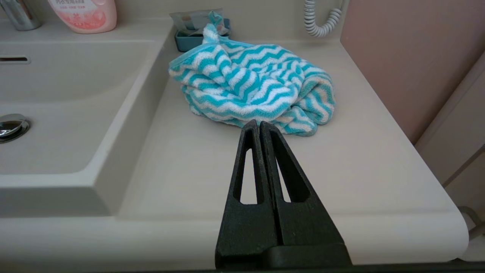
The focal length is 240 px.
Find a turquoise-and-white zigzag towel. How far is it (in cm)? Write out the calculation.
Position in the image: (249, 83)
Opposite edges: (184, 53), (324, 124)
Span in the image = √((324 − 184)² + (124 − 53)²) = 157 px
Actual span ≈ 21.7 cm
Depth = focal length × actual span ÷ span in the image = 240 × 21.7 ÷ 157 = 33.2 cm
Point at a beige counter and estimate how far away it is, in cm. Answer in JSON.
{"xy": [340, 159], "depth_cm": 31.9}
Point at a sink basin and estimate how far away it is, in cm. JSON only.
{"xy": [57, 75], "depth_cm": 46.7}
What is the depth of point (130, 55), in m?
0.446
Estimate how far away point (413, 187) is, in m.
0.284
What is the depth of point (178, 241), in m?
0.261
